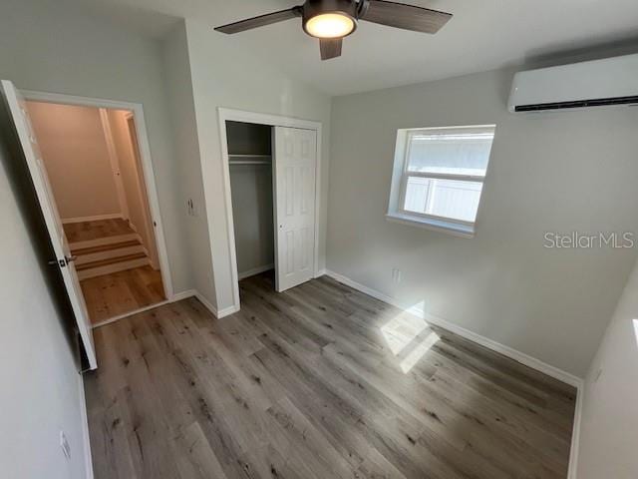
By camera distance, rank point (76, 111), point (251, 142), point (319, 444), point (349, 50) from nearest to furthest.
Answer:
point (319, 444) < point (349, 50) < point (251, 142) < point (76, 111)

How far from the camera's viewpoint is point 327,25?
1.20 meters

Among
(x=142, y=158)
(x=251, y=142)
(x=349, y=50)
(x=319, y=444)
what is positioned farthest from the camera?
(x=251, y=142)

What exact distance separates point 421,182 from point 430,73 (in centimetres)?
97

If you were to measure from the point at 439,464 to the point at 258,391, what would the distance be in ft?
4.04

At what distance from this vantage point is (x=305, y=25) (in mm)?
1221

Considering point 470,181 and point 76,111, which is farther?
point 76,111

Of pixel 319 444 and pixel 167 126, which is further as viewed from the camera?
pixel 167 126

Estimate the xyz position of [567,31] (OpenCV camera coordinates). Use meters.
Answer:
(1.43, -1.20, 1.50)

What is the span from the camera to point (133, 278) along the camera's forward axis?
3.49m

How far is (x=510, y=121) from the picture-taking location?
1968 millimetres

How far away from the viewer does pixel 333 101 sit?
3137 millimetres

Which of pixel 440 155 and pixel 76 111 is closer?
pixel 440 155

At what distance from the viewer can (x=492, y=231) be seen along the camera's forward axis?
2.20 metres

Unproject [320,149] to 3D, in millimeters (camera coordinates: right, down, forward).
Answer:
(18, -1106, 3199)

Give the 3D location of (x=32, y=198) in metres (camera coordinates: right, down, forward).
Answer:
(-2.34, -0.34, 2.13)

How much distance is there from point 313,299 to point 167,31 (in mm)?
2924

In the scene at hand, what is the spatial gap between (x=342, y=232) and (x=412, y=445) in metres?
2.31

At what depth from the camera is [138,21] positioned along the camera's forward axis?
2.05m

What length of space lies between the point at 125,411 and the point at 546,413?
289cm

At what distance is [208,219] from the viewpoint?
2465mm

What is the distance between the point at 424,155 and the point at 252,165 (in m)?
2.05

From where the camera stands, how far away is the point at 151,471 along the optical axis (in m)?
1.43
